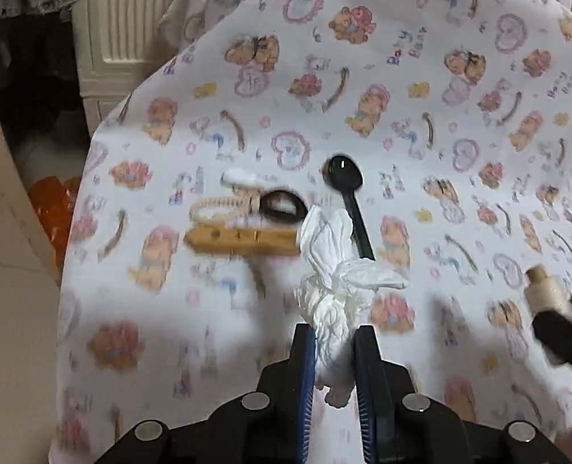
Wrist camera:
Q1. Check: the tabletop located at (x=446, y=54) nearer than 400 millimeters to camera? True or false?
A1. True.

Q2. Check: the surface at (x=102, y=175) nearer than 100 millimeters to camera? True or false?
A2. False.

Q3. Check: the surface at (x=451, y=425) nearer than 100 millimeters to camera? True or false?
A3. True.

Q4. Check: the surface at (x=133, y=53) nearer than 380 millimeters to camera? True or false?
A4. False.

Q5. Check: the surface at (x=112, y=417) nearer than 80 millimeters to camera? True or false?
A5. False.

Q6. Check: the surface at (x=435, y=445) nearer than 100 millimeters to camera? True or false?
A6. True.

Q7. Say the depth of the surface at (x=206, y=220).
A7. 233 millimeters.

